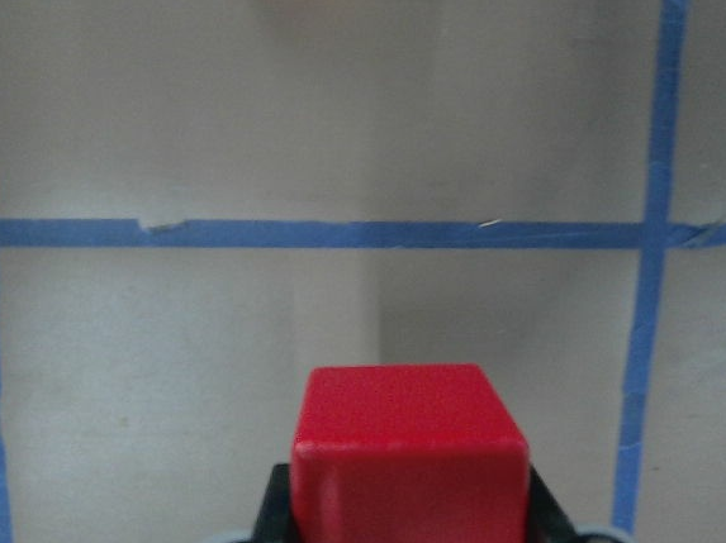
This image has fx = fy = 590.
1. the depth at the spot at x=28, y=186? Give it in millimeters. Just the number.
205
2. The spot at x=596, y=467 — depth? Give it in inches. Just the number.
9.3
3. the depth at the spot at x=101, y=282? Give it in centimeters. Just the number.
21.1
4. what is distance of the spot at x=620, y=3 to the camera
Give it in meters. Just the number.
0.210
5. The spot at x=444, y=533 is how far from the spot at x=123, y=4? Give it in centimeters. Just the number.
19.2
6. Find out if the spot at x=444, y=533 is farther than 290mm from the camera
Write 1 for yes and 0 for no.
0
